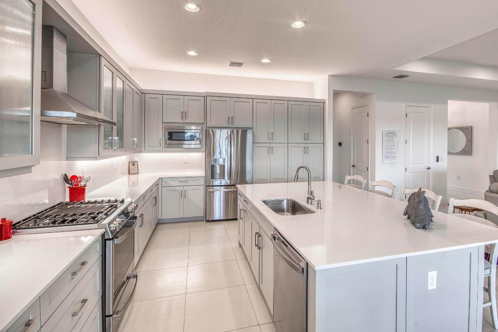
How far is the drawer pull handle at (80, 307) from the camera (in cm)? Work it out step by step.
Opposite edges: (86, 298), (73, 316)
Actual size: about 12.3 cm
Size in the image = sqrt((86 - 73)^2 + (316 - 298)^2) = 22 px
Focal length: about 230 px
Distance = focal length * actual size / size in the image = 230 * 12.3 / 22 = 128.6 cm
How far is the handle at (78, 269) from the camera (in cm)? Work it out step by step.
Opposite edges: (86, 261), (71, 276)
Actual size: about 11.8 cm
Size in the image = sqrt((86 - 71)^2 + (276 - 261)^2) = 21 px
Distance = focal length * actual size / size in the image = 230 * 11.8 / 21 = 129.2 cm
